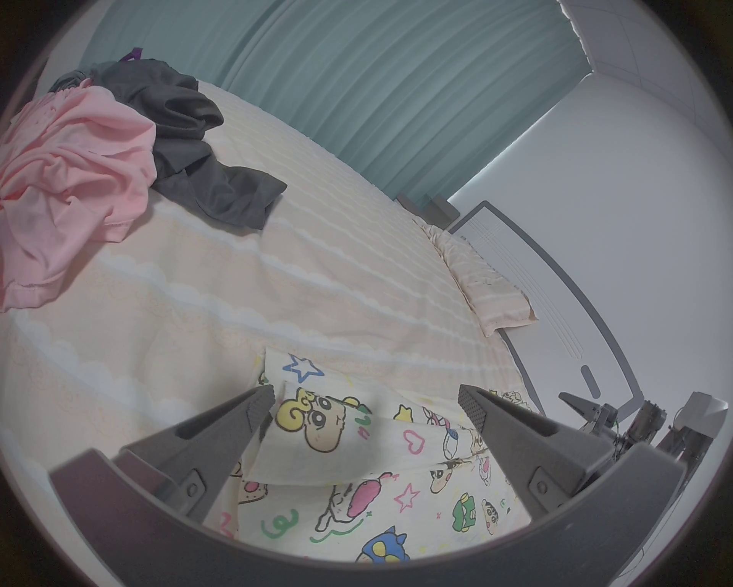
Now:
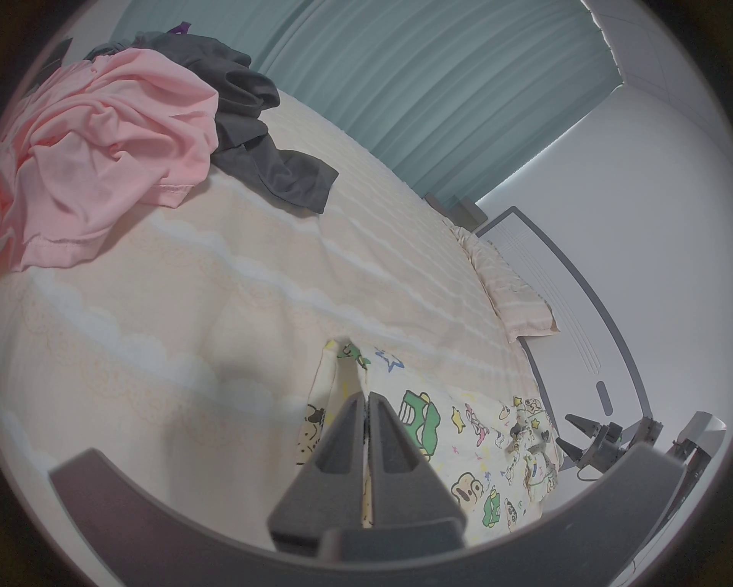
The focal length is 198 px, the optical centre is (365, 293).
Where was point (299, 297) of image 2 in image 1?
[230, 317]
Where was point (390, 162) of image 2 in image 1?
[360, 164]
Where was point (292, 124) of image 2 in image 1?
[248, 136]
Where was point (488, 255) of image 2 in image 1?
[460, 251]
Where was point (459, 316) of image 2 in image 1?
[424, 317]
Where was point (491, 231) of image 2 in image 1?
[464, 226]
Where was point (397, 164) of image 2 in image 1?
[367, 166]
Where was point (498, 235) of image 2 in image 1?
[471, 231]
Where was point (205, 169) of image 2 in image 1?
[144, 202]
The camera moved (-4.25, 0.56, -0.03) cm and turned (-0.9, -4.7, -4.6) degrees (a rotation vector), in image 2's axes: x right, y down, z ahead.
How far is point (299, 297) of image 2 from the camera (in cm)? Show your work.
In image 1: (230, 317)
Lens distortion: too large to triangulate
Depth: about 13.5 cm
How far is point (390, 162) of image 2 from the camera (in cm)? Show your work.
In image 1: (360, 164)
Lens distortion: too large to triangulate
Depth: about 118.3 cm
